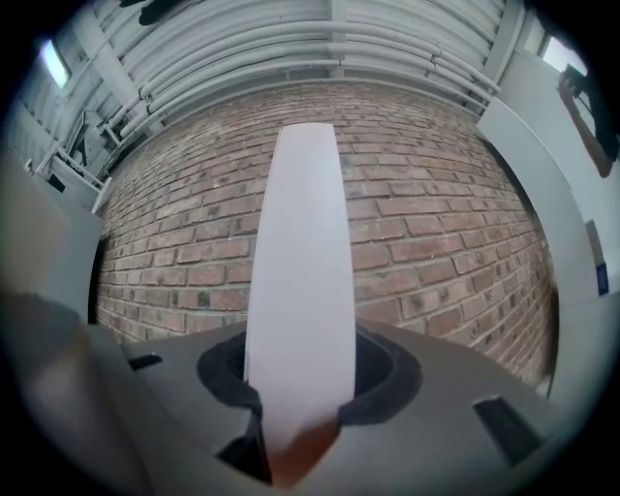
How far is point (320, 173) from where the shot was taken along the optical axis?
92 millimetres

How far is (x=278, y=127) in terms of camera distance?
48.2cm

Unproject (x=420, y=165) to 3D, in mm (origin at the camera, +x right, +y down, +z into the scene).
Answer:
(368, -270, 381)

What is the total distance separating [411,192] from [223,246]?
0.512m

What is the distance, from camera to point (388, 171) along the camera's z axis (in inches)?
14.64

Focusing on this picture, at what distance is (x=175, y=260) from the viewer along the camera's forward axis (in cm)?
32.1

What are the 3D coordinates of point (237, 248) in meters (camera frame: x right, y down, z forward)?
(-0.168, 0.005, 0.321)

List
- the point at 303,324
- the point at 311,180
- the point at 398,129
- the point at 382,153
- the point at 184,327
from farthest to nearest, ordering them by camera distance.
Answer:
the point at 398,129 → the point at 382,153 → the point at 184,327 → the point at 311,180 → the point at 303,324

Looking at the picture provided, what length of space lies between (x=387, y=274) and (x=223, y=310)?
0.358 metres

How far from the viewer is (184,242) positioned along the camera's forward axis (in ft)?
1.107

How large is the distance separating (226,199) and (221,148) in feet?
0.965

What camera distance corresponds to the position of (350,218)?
0.328m

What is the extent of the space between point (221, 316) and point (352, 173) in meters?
0.479

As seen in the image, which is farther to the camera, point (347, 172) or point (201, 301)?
point (347, 172)

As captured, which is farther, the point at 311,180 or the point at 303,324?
the point at 311,180

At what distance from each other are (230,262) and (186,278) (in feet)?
0.455

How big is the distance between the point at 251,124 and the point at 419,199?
71.8 cm

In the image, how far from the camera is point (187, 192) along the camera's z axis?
0.402 m

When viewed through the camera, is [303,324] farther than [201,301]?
No

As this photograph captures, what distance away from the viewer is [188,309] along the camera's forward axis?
0.277 metres

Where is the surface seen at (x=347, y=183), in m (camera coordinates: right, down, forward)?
(0.098, -0.166, 0.362)

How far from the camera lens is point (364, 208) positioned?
0.334 metres

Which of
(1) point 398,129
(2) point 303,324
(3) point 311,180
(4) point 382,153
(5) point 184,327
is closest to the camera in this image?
(2) point 303,324
